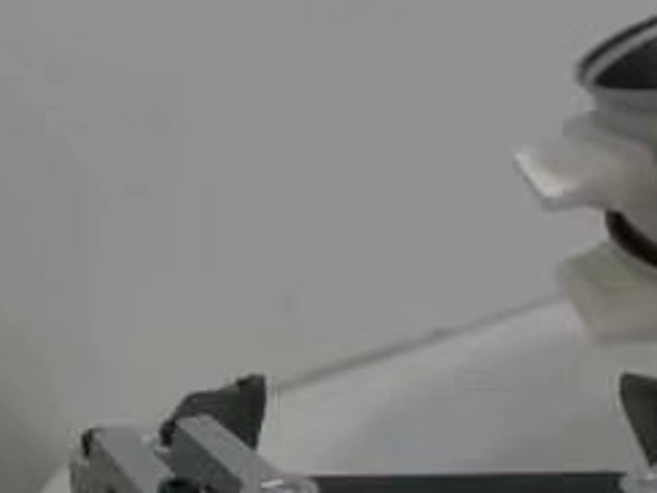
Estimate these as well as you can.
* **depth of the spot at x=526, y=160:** 0.362 m
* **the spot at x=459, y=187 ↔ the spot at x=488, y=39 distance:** 0.114 m
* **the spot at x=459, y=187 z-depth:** 0.670 m
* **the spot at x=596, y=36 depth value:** 0.637 m
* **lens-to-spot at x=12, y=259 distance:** 0.678 m
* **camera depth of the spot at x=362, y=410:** 0.636 m
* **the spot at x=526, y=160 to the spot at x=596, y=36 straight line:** 0.322 m
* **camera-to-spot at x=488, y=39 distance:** 0.636 m
